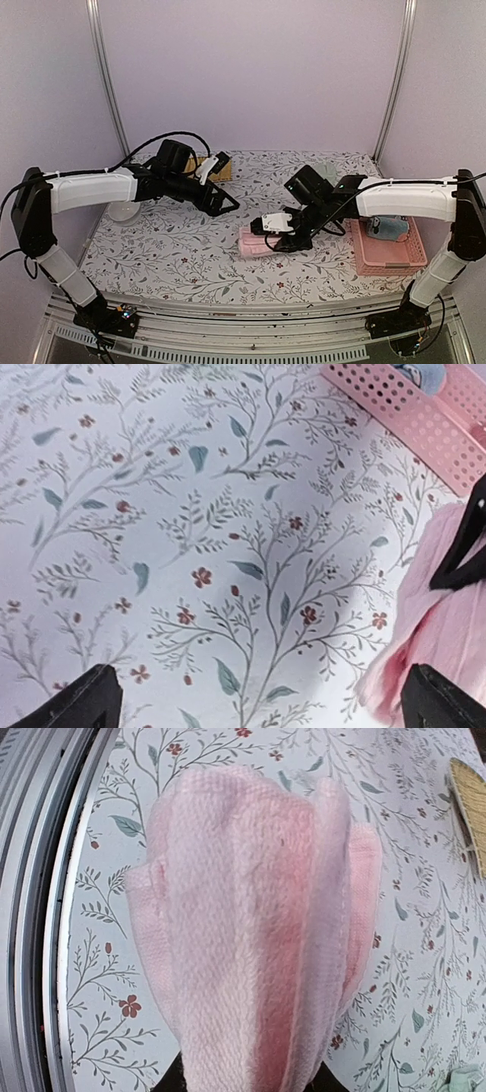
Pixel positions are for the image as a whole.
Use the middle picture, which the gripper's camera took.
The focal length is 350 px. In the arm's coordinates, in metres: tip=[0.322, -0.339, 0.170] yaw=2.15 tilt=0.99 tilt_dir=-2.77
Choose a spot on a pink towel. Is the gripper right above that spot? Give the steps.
Pink towel: pixel (457, 630)
Spot straight below the gripper: (197, 688)
Gap right in the image ≈ 0.113 m
Gap up in the image ≈ 0.022 m
Image right, in the arm's axes = (cos(yaw), sin(yaw)) = (cos(2.15), sin(2.15)) = (-0.547, 0.837)
Image up, in the arm's axes = (-sin(yaw), cos(yaw)) = (-0.837, -0.547)
Move = gap right × image right + gap up × image up = 0.113 × (-0.547, 0.837) + 0.022 × (-0.837, -0.547) = (-0.080, 0.083) m
Goal = tip + move = (0.322, -0.339) + (-0.080, 0.083) = (0.242, -0.256) m
Distance to move = √((-0.080)² + 0.083²) = 0.115 m
Lined up (within 0.02 m)? 0.115 ≥ 0.02, so no
